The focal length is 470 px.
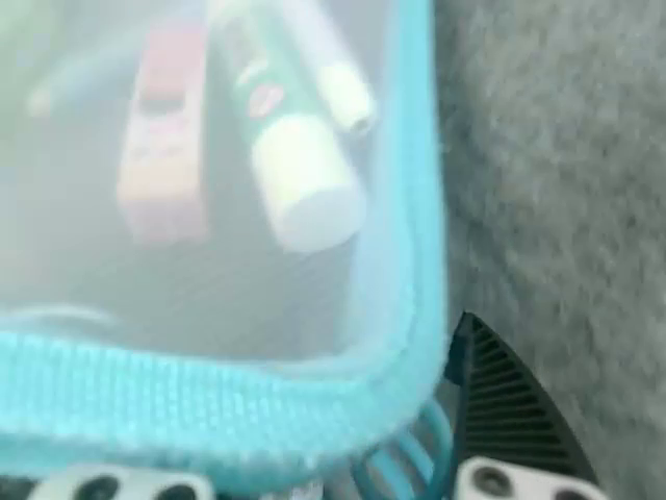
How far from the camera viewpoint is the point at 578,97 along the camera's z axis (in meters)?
0.180

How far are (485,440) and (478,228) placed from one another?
9.9 cm

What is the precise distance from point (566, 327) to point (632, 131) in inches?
3.10

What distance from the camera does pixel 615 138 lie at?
6.94 inches

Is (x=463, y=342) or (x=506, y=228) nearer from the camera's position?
(x=463, y=342)

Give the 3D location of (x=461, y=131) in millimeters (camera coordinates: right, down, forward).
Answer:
(45, -45, 179)

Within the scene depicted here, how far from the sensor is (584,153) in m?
0.175

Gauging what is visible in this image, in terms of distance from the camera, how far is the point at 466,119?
0.180m

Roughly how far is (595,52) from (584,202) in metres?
0.061

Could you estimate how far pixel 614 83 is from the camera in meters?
0.180

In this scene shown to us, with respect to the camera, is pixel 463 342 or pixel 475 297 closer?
pixel 463 342

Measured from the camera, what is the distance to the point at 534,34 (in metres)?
0.184

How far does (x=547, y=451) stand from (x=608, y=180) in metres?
0.126

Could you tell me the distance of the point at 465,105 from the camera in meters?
0.181

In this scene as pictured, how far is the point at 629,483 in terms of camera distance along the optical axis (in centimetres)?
15.5

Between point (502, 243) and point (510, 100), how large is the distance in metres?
0.056

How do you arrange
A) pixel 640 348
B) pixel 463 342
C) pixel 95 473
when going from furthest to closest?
pixel 640 348 > pixel 463 342 > pixel 95 473

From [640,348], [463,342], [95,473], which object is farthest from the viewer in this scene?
[640,348]

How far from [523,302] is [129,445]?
0.442ft

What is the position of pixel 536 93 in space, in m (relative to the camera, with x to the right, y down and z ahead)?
(0.074, -0.060, 0.180)

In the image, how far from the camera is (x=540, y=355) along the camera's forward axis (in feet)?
0.535

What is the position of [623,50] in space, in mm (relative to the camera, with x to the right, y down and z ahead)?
(109, -78, 182)
